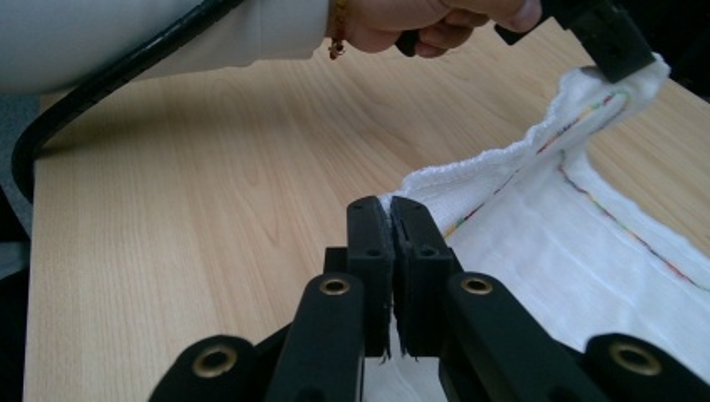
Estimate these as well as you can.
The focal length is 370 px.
What's the distance from my viewpoint to the cloth at (536,226)? A rough figure will do. Tell me briefly.
=> 25 cm from the camera.
Check which of pixel (173,104) and pixel (312,305) is farther from the camera. Tell me briefly.
=> Pixel (173,104).
How far would I have to move to get from pixel (79,148) to the cloth at (536,226) in a straight line? A rough figure will do. Tell me briefly.
=> That's roughly 32 cm.
Checking: how far is pixel (72,41) from pixel (173,104)? A rough figure will do. Tell me briefly.
=> The distance is about 10 cm.
How far does pixel (136,298) lie from the point of view of this shot? A rough figure will do. Tell me briefly.
=> 19 cm from the camera.
